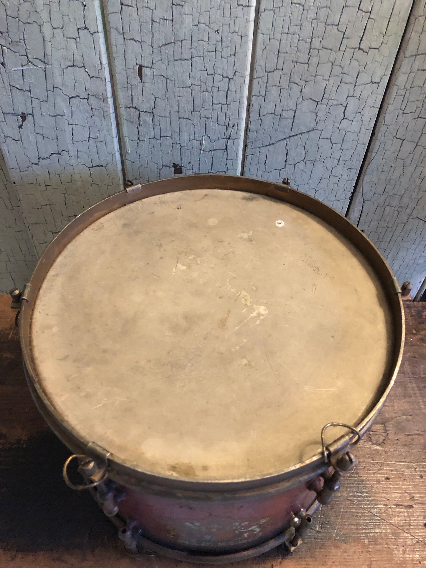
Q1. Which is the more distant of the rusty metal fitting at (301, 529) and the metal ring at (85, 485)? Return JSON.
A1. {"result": "rusty metal fitting"}

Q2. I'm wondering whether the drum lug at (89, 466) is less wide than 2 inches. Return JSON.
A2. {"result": true}

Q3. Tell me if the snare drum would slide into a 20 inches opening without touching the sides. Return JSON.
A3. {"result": true}

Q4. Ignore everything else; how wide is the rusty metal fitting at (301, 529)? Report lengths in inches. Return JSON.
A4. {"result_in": 0.6}

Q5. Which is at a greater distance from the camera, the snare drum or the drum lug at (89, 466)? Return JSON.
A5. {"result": "snare drum"}

